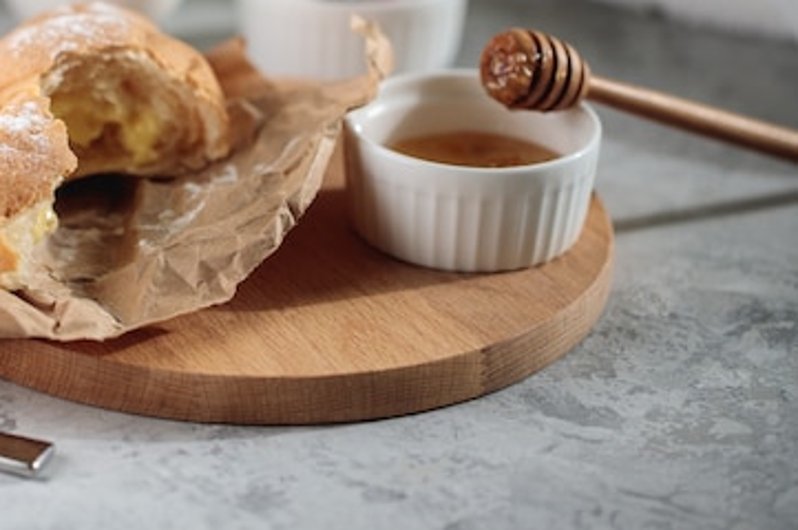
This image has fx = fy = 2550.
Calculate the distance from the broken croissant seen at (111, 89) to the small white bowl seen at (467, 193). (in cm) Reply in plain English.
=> 13.6 cm or so.
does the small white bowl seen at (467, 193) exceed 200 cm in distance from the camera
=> No.
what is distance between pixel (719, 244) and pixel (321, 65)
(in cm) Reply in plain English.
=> 18.7 cm or so.
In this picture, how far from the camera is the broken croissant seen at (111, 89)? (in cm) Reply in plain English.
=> Roughly 90.2 cm.
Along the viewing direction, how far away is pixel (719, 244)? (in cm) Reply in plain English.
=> Somewhere near 90.1 cm.
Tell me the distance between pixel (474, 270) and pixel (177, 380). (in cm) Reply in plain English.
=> approx 12.2 cm
